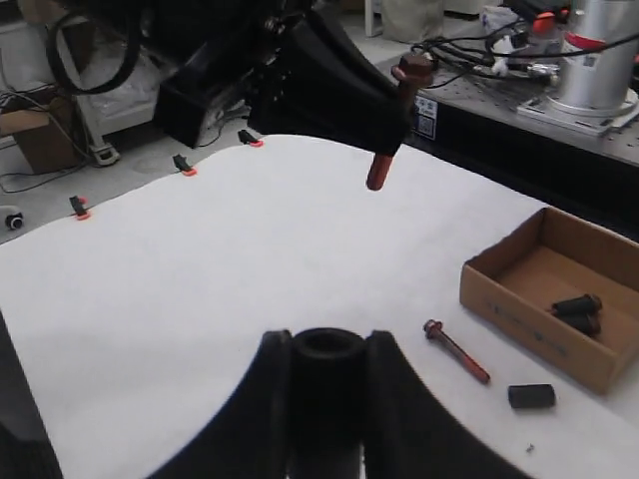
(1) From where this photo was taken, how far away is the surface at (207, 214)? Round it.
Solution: around 68 centimetres
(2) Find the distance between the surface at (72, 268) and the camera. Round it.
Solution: around 60 centimetres
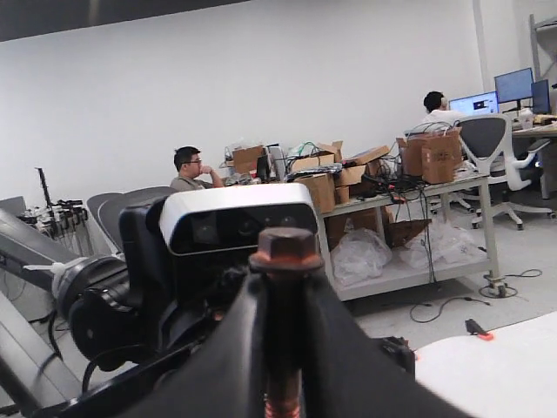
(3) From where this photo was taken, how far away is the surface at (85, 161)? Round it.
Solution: around 393 centimetres
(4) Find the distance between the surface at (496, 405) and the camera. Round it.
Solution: around 53 centimetres
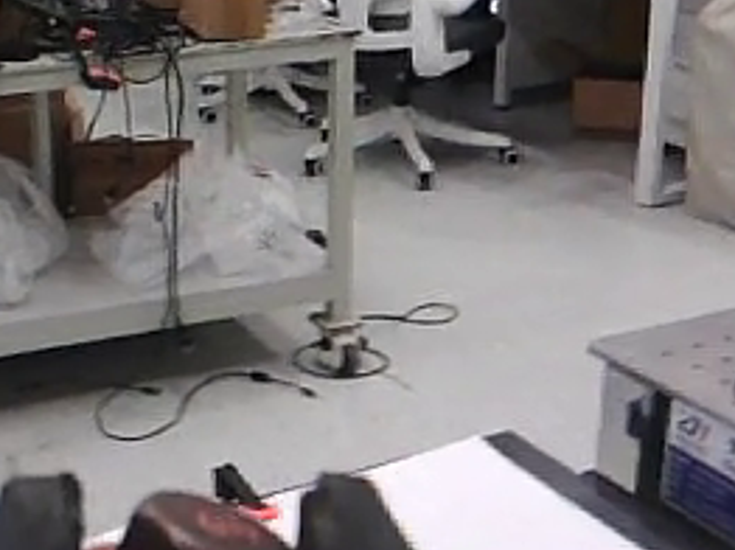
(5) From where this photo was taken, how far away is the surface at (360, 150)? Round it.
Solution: around 428 centimetres
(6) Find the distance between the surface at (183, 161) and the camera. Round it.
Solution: around 294 centimetres
